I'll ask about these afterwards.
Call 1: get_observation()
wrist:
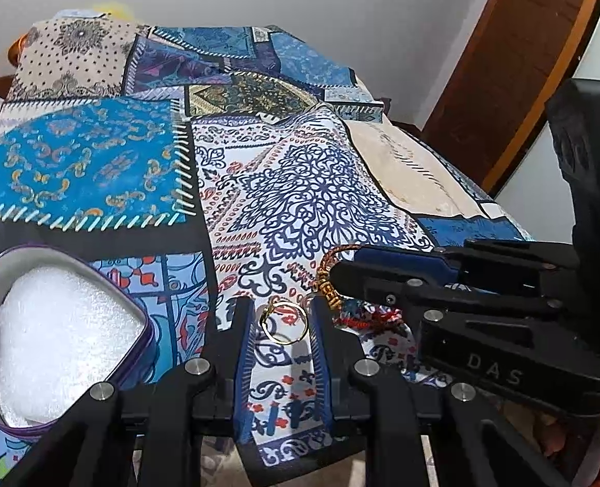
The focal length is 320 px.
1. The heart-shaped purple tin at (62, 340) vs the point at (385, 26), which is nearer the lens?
the heart-shaped purple tin at (62, 340)
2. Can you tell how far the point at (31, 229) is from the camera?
16.1 centimetres
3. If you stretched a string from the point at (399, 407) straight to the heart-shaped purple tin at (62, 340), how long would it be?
14.7 centimetres
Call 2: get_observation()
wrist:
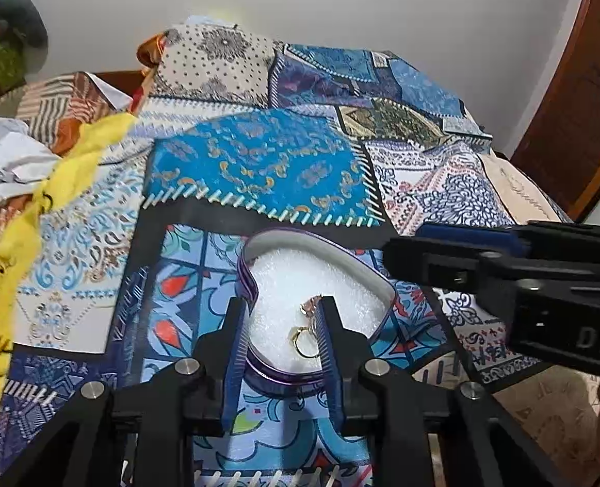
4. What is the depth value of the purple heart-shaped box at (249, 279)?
17.9 centimetres
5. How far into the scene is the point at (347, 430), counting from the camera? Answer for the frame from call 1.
6.9 centimetres
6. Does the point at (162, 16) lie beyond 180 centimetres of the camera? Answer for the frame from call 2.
no
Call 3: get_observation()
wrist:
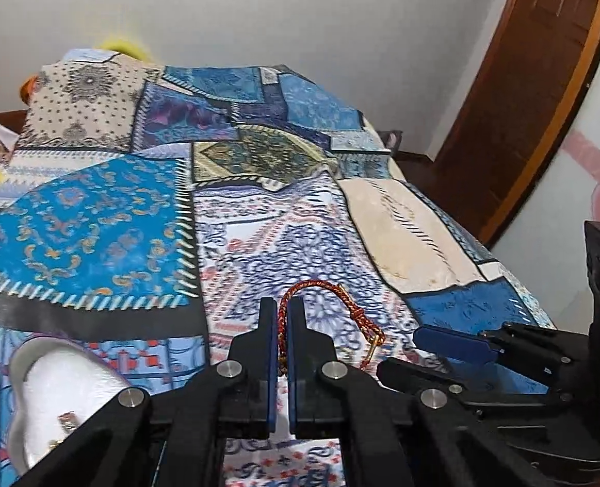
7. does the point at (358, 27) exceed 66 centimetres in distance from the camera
yes
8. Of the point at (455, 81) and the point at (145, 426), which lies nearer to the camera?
the point at (145, 426)
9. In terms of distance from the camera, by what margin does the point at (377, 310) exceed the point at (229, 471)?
11.0 centimetres
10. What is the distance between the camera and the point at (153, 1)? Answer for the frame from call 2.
98.1 centimetres
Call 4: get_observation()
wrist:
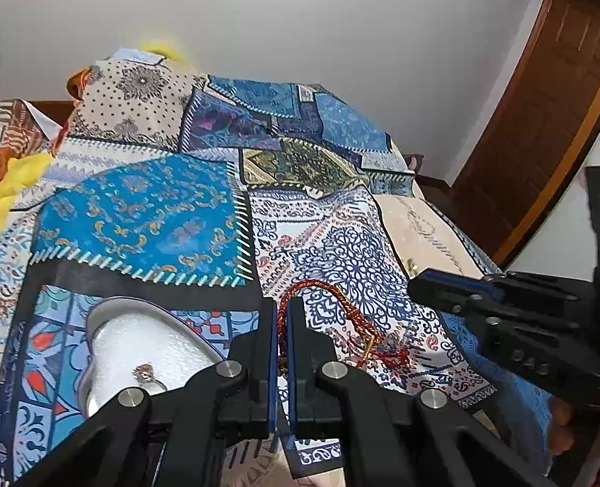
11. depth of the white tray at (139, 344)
19.2 centimetres
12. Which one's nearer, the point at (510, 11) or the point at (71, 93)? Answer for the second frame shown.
the point at (71, 93)
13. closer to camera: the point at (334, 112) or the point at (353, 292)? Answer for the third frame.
the point at (353, 292)
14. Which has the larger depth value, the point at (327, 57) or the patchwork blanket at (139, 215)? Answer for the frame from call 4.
the point at (327, 57)
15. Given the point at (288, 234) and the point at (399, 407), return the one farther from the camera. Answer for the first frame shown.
the point at (288, 234)
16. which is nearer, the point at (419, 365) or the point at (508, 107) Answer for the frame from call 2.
the point at (419, 365)
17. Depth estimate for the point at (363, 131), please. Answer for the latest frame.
80.2 centimetres
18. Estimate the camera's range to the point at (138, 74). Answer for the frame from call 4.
50.8 centimetres
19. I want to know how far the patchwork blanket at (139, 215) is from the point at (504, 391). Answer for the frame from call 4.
38.1 centimetres
